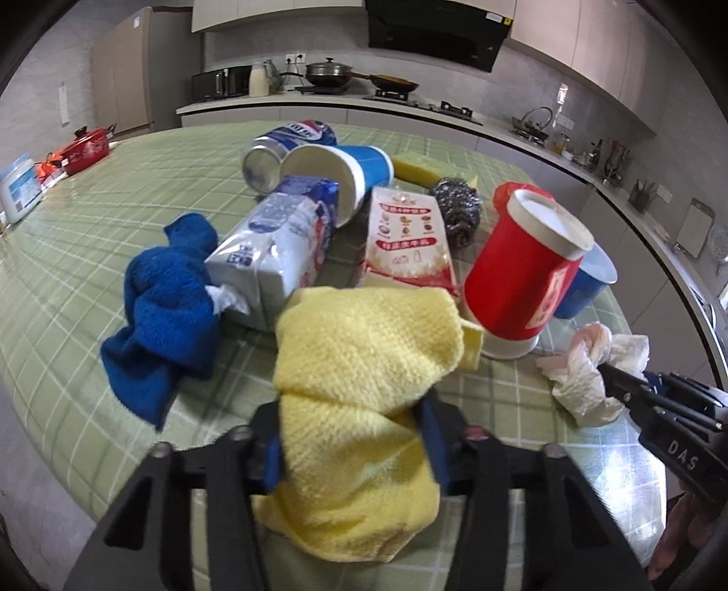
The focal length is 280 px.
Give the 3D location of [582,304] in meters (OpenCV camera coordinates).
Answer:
(0.172, -0.005, 0.159)

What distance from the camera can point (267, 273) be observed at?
11.0 centimetres

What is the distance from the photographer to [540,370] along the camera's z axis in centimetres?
14.1

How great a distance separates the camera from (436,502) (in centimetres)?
8.3

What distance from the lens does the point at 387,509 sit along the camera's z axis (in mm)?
78

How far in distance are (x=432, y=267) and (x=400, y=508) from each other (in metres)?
0.118

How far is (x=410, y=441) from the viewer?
0.092 metres

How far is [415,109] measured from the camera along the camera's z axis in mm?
1202

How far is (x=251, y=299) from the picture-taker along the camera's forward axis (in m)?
0.119

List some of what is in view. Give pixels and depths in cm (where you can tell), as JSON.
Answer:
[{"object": "blue cloth", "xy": [168, 309], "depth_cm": 10.5}, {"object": "green checked table", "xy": [91, 255]}, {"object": "can", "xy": [281, 145], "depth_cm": 19.4}, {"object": "yellow cloth", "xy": [364, 354], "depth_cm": 8.7}, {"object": "snack packet", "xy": [409, 236], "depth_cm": 16.2}, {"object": "steel scourer", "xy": [457, 209], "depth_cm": 18.8}]

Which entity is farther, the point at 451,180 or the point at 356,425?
the point at 451,180

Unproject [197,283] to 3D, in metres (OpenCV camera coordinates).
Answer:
(-0.071, -0.012, 0.110)

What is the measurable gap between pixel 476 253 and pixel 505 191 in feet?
0.290

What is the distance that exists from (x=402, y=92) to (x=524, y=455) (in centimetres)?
191.9

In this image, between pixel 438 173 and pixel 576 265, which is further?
pixel 438 173

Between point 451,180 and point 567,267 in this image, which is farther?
point 451,180

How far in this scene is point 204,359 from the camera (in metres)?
0.110

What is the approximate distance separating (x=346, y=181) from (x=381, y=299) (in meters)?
0.121
